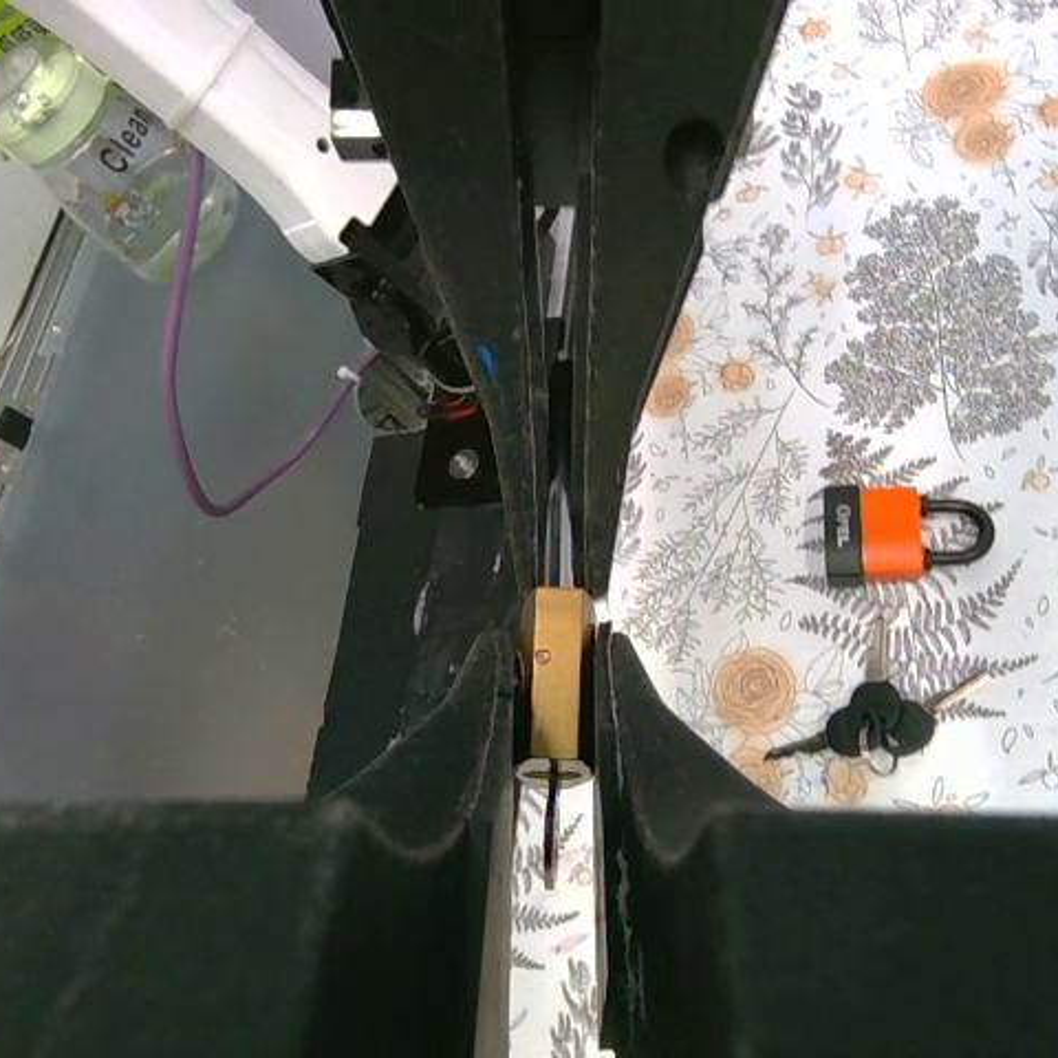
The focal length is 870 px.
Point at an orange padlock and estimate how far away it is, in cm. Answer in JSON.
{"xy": [873, 527], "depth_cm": 38.6}
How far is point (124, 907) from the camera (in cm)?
3.2
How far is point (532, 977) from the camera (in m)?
0.390
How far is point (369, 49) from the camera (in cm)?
10.1
